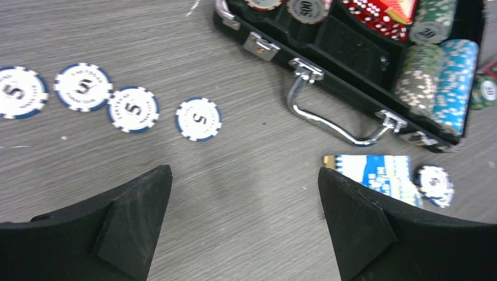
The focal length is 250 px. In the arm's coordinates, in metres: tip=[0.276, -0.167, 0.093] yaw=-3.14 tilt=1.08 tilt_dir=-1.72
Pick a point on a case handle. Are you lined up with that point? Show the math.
Case handle: pixel (309, 74)
Going straight down, the gripper lands at: (218, 177)
Error right in the image ≈ 0.076 m
Error up in the image ≈ 0.094 m
Image right, in the arm's axes = (cos(yaw), sin(yaw)) = (cos(-3.14), sin(-3.14)) = (-1.000, -0.002)
Image up, in the arm's axes = (-sin(yaw), cos(yaw)) = (0.002, -1.000)
Move = error right × image right + error up × image up = 0.076 × (-1.000, -0.002) + 0.094 × (0.002, -1.000) = (-0.076, -0.094) m
Target = tip + move = (0.276, -0.167) + (-0.076, -0.094) = (0.200, -0.261) m
Length of the move = √((-0.076)² + (-0.094)²) = 0.121 m
Lined up (within 0.02 m)? 0.121 ≥ 0.02, so no
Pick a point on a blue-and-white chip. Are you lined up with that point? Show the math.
Blue-and-white chip: pixel (199, 118)
Going straight down, the gripper lands at: (218, 177)
Error right in the image ≈ -0.019 m
Error up in the image ≈ 0.051 m
Image right, in the arm's axes = (cos(yaw), sin(yaw)) = (cos(-3.14), sin(-3.14)) = (-1.000, -0.002)
Image up, in the arm's axes = (-sin(yaw), cos(yaw)) = (0.002, -1.000)
Move = error right × image right + error up × image up = -0.019 × (-1.000, -0.002) + 0.051 × (0.002, -1.000) = (0.019, -0.051) m
Target = tip + move = (0.276, -0.167) + (0.019, -0.051) = (0.295, -0.218) m
Length of the move = √(0.019² + (-0.051)²) = 0.054 m
Lined up (within 0.02 m)? 0.054 ≥ 0.02, so no
